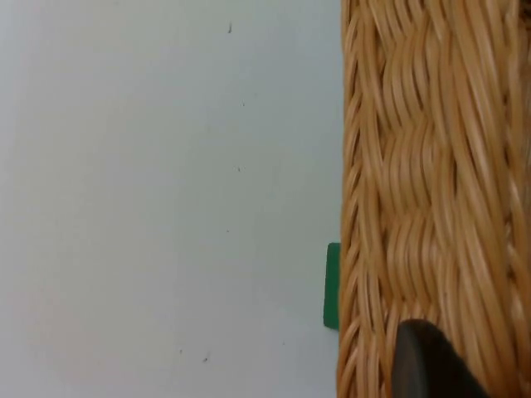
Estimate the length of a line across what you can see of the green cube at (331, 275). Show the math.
Real size ≈ 5.2 cm
Endpoints: (330, 328), (332, 242)
Size in the image = √((332 − 330)² + (328 − 242)²) = 86 px
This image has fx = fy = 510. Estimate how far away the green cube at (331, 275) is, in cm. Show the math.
Distance = focal length × real size ÷ size in the image = 510 × 5.2 ÷ 86 = 30.8 cm
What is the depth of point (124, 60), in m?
0.26
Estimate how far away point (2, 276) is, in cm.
22.7
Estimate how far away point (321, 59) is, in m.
0.33
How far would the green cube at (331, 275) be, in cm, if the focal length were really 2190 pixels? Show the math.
Distance = focal length × real size ÷ size in the image = 2190 × 5.2 ÷ 86 = 132.4 cm
